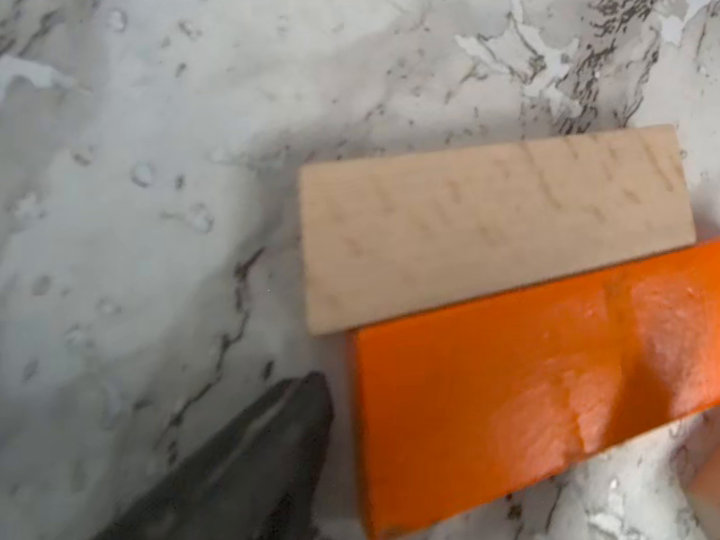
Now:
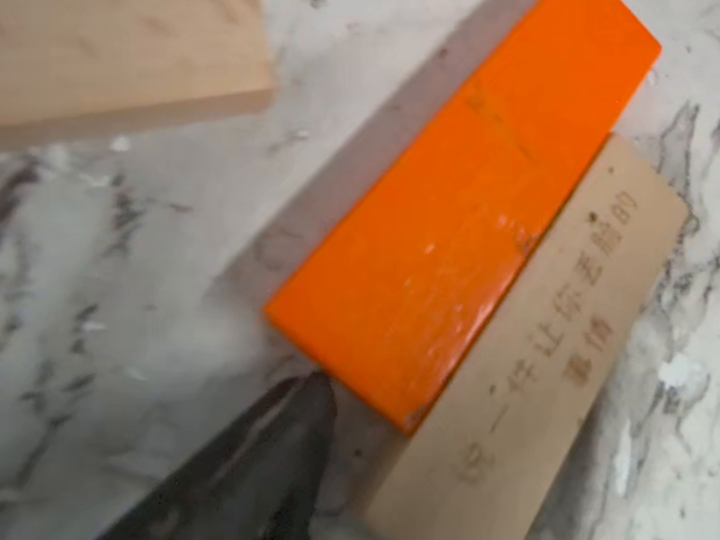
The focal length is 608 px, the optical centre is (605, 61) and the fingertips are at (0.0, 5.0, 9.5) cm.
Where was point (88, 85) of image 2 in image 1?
[602, 243]
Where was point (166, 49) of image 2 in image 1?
[638, 214]
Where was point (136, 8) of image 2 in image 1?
[620, 182]
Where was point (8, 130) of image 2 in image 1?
[562, 276]
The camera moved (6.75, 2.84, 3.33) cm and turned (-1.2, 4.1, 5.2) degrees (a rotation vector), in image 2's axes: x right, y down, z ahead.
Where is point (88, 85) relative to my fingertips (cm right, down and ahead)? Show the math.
In image 1: (602, 243)
Lens distortion: small
With the camera's turn undone = (602, 243) rotated by (1.2, -4.1, -5.2) degrees = (575, 231)
Shift in x = 575 − 88 = 487 px
Pixels from centre = 575 − 605 = -30 px
Depth = (focal length × move right − pixels from centre × move ahead) ÷ shift = (608 × 6.75 − (-30) × 3.33) ÷ 487 = (4104 − (-99.9)) ÷ 487 = 4203.9 ÷ 487 = 8.6 cm
Right of the camera = (x − centre x) × depth ÷ focal length = (88 − 605) × 8.6 ÷ 608 = -7.3 cm
Down from the camera = (y − centre y) × depth ÷ focal length = (85 − 61) × 8.6 ÷ 608 = 0.3 cm
From the fingertips = (right, down, depth) − fingertips = (-7.3, 0.3, 8.6) − (0.0, 5.0, 9.5) = (-7.3, -4.7, -0.9) cm
Is that point where the fingertips would close? no
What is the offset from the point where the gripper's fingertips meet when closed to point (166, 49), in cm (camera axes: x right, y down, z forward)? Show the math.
In image 1: (638, 214)
Lens distortion: small
With the camera's turn undone = (638, 214) rotated by (1.2, -4.1, -5.2) degrees = (608, 199)
Shift in x = 608 − 166 = 442 px
Pixels from centre = 608 − 605 = 3 px
Depth = (focal length × move right − pixels from centre × move ahead) ÷ shift = (608 × 6.75 − 3 × 3.33) ÷ 442 = (4104 − 9.99) ÷ 442 = 4094.01 ÷ 442 = 9.3 cm
Right of the camera = (x − centre x) × depth ÷ focal length = (166 − 605) × 9.3 ÷ 608 = -6.7 cm
Down from the camera = (y − centre y) × depth ÷ focal length = (49 − 61) × 9.3 ÷ 608 = -0.2 cm
From the fingertips = (right, down, depth) − fingertips = (-6.7, -0.2, 9.3) − (0.0, 5.0, 9.5) = (-6.7, -5.2, -0.2) cm
Is that point where the fingertips would close? no
